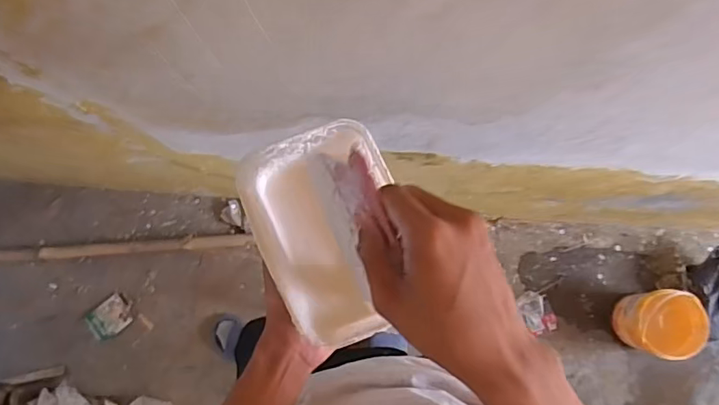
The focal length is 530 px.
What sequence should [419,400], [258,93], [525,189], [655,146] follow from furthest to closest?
1. [525,189]
2. [655,146]
3. [258,93]
4. [419,400]

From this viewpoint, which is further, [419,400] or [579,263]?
[579,263]

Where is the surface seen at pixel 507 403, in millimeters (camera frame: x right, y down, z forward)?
(83, 114, 301)

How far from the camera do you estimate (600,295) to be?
54.23 inches

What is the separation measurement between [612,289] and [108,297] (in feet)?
4.33

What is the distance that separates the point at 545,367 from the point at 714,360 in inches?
51.52

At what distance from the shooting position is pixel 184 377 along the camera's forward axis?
1383 millimetres

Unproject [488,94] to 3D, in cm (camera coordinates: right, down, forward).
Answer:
(14.7, -12.4, 62.0)

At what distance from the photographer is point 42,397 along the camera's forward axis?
1.27 m

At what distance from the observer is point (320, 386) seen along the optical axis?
469 mm

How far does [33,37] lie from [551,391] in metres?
0.58

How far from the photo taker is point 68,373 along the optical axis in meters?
1.34

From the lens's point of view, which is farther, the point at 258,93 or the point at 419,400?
the point at 258,93

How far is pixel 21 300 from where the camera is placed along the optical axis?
1379mm

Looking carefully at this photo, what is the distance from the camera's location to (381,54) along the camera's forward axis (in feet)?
1.82

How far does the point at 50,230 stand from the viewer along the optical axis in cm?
145.4

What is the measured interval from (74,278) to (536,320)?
121.6cm

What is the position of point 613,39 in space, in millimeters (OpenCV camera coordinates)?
(231, -149, 503)

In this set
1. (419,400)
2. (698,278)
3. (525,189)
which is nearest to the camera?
(419,400)

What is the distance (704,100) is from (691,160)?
0.658 ft

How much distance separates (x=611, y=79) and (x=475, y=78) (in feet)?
0.46

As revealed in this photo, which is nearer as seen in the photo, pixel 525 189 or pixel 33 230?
pixel 525 189

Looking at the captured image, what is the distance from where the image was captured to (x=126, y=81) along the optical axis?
25.64 inches
